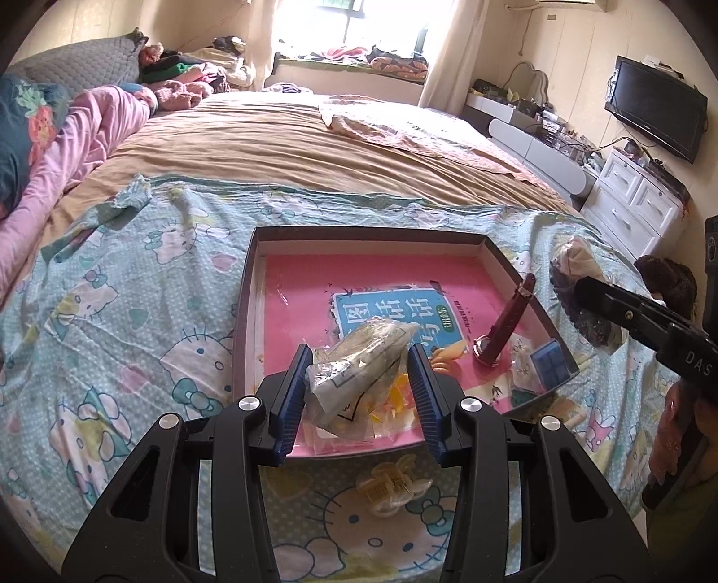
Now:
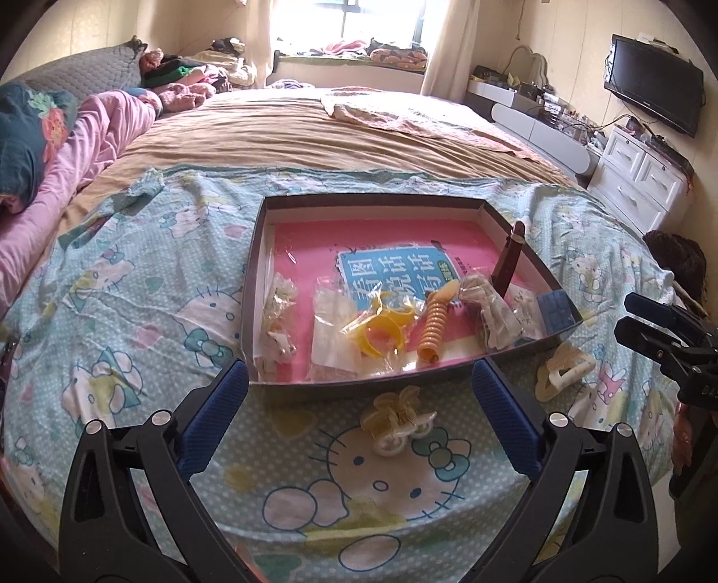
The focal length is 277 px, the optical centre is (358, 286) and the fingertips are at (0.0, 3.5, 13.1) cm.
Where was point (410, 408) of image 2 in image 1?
[407, 476]
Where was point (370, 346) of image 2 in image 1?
[367, 409]
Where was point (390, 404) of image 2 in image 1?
[387, 472]
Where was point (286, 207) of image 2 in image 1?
[278, 239]
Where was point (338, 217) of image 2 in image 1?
[333, 251]
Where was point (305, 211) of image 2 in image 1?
[299, 244]
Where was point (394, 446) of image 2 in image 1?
[390, 510]
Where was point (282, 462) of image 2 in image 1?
[278, 521]
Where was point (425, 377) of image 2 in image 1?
[422, 445]
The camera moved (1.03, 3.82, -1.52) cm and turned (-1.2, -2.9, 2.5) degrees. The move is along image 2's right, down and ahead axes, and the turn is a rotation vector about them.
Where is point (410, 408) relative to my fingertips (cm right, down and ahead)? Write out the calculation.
Match in image 1: (407, 476)
Lens distortion: too large to triangulate
Depth by eye ≈ 15.6 cm
Right of the camera ≈ 3.2 cm
Down from the camera ≈ 7.5 cm
Offset = (right, down, depth) − fingertips = (3.2, 7.5, 15.6) − (0.0, 3.5, 13.1) = (3.2, 4.0, 2.5) cm
Between the fingers? no
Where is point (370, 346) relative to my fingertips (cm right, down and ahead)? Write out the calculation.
Match in image 1: (367, 409)
Lens distortion: too large to triangulate
Depth by eye ≈ 19.3 cm
Right of the camera = (x − centre x) × depth ÷ focal length = (370 − 358) × 19.3 ÷ 277 = 0.8 cm
Down from the camera = (y − centre y) × depth ÷ focal length = (346 − 286) × 19.3 ÷ 277 = 4.2 cm
Offset = (right, down, depth) − fingertips = (0.8, 4.2, 19.3) − (0.0, 3.5, 13.1) = (0.8, 0.7, 6.2) cm
Between the fingers? no
